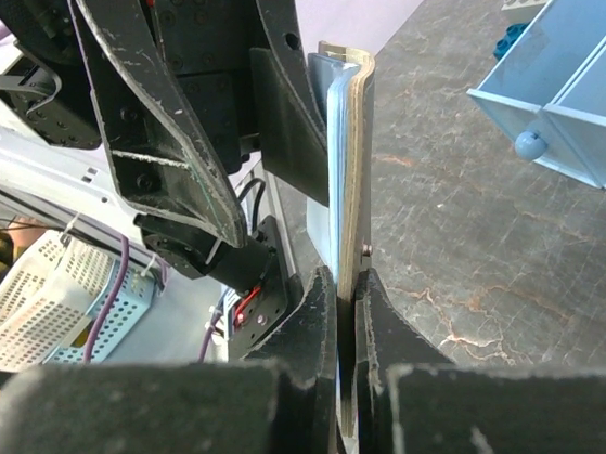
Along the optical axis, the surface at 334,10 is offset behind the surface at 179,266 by 20.5 cm.
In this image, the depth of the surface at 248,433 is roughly 3.2 cm.
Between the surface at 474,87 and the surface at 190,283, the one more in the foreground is the surface at 474,87.
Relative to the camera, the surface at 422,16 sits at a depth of 61.9 cm.
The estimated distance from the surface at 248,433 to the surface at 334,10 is 75.7 cm.
